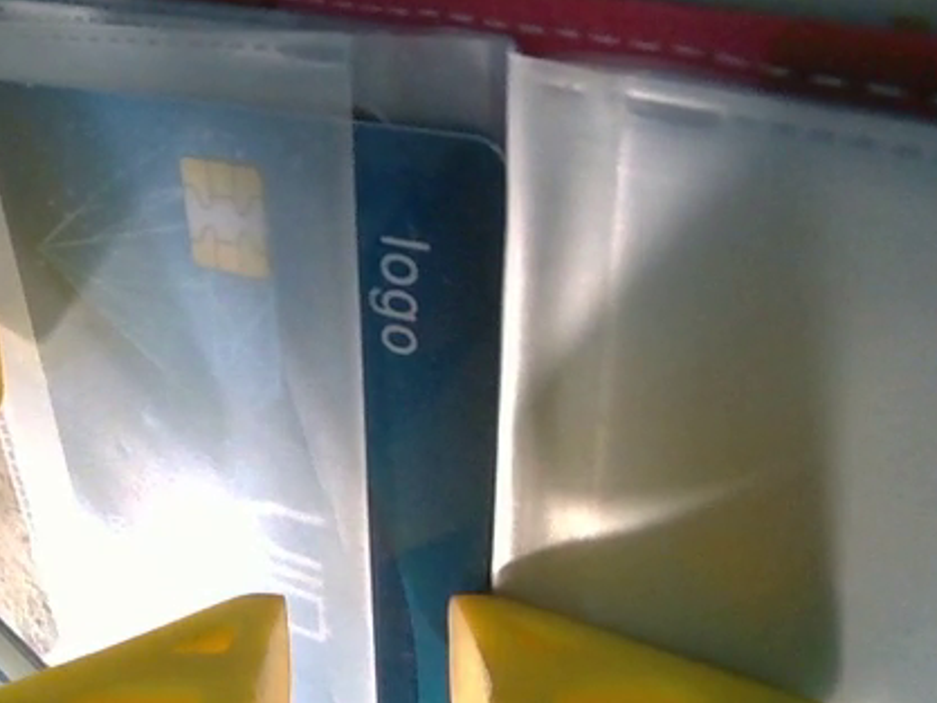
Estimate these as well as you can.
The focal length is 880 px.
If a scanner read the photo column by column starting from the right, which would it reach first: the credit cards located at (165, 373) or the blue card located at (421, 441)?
the blue card
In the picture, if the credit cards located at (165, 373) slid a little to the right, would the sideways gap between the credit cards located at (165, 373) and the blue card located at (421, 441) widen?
no
